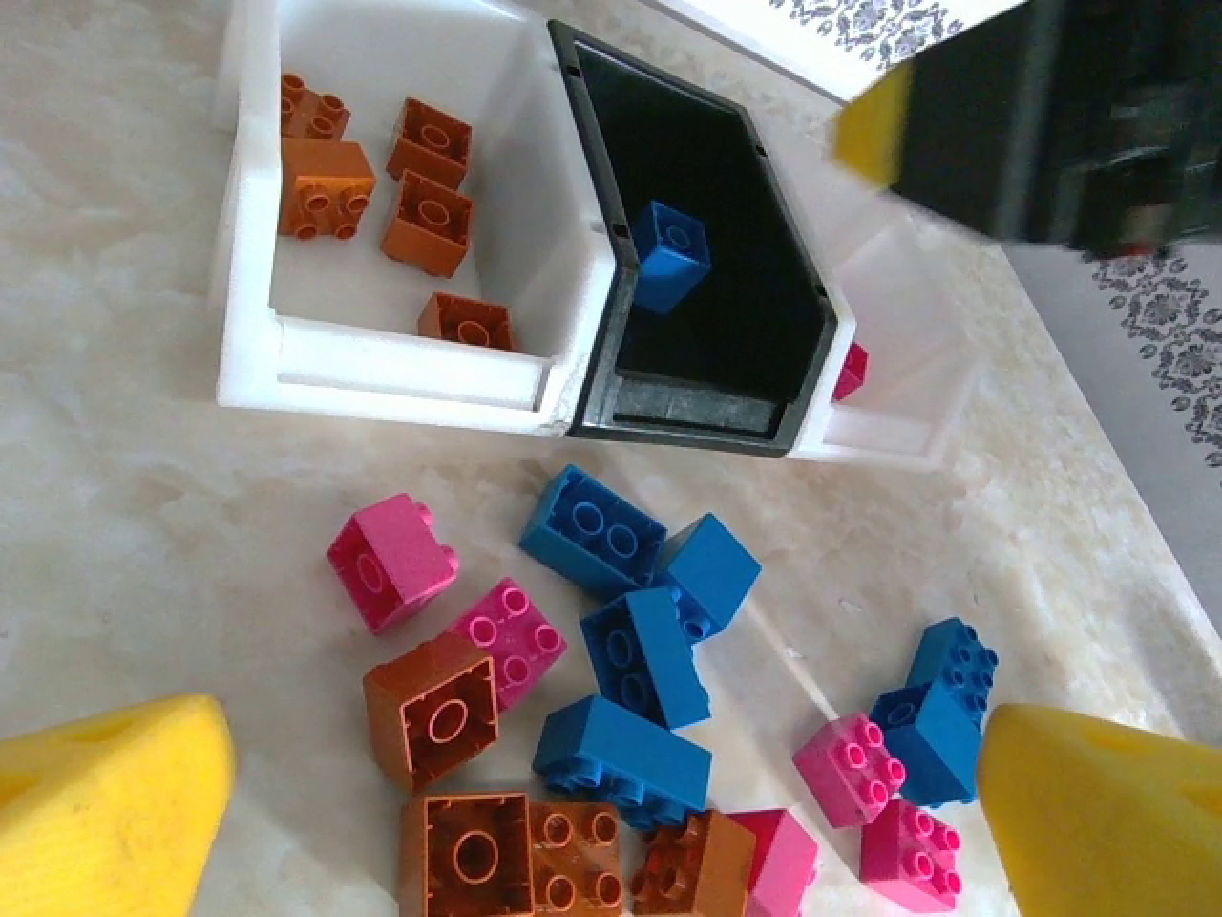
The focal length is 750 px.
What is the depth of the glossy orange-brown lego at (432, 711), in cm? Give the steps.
Physical size: about 3.7 cm
Endpoints: (371, 741), (491, 683)
Size in the image = sqrt((491 - 371)^2 + (741 - 683)^2) = 133 px
Depth = focal length * physical size / size in the image = 750 * 3.7 / 133 = 20.9 cm
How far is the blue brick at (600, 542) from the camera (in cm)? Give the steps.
Physical size: about 5.0 cm
Endpoints: (539, 501), (650, 576)
Size in the image = sqrt((650 - 539)^2 + (576 - 501)^2) = 134 px
Depth = focal length * physical size / size in the image = 750 * 5.0 / 134 = 28.0 cm
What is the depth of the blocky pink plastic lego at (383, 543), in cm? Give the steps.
Physical size: about 3.4 cm
Endpoints: (363, 508), (421, 607)
Size in the image = sqrt((421 - 363)^2 + (607 - 508)^2) = 115 px
Depth = focal length * physical size / size in the image = 750 * 3.4 / 115 = 22.2 cm
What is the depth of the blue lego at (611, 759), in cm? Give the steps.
Physical size: about 5.7 cm
Endpoints: (542, 728), (706, 802)
Size in the image = sqrt((706 - 542)^2 + (802 - 728)^2) = 180 px
Depth = focal length * physical size / size in the image = 750 * 5.7 / 180 = 23.8 cm
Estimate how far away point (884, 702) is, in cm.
34.2
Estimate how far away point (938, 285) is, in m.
0.422
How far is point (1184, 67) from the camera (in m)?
0.174
